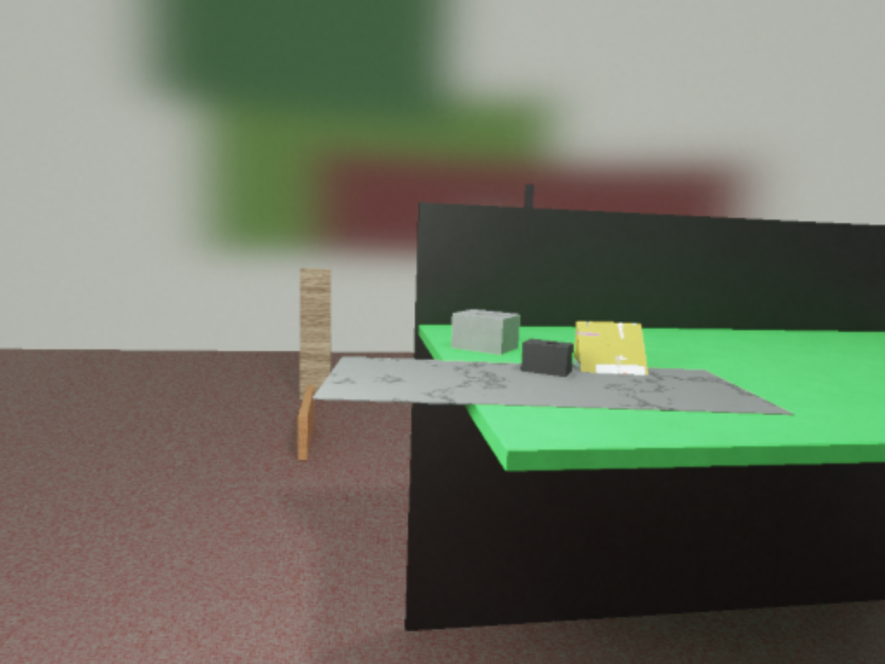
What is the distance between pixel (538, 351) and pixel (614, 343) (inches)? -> Approx. 6 inches.
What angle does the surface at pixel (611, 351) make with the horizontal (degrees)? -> Approx. 52 deg.
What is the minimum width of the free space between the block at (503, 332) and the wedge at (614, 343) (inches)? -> Approx. 6 inches.
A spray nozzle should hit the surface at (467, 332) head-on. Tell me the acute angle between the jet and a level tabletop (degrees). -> Approx. 0 deg.
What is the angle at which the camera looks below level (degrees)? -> Approx. 10 deg.
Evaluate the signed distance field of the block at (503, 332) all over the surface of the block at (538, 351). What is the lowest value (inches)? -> Approx. 4 inches.
